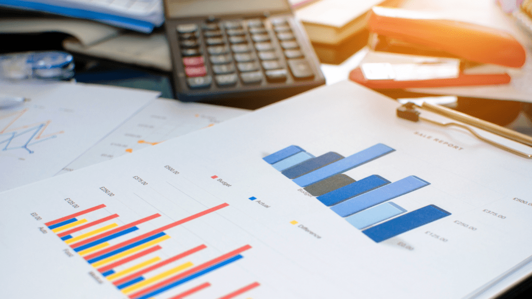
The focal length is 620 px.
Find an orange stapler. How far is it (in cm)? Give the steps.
Location: (439, 43)
Endpoints: (370, 44), (525, 54)
Size in the image = sqrt((525 - 370)^2 + (54 - 44)^2) = 155 px
Physical size ≈ 12.9 cm
Distance = focal length * physical size / size in the image = 620 * 12.9 / 155 = 51.6 cm
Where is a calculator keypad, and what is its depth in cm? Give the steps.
Location: (241, 54)
Endpoints: (180, 50), (304, 56)
Size in the image = sqrt((304 - 180)^2 + (56 - 50)^2) = 124 px
Physical size ≈ 10.7 cm
Distance = focal length * physical size / size in the image = 620 * 10.7 / 124 = 53.5 cm
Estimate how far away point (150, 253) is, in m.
0.344
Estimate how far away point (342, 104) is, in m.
0.477
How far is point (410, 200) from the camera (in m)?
0.376
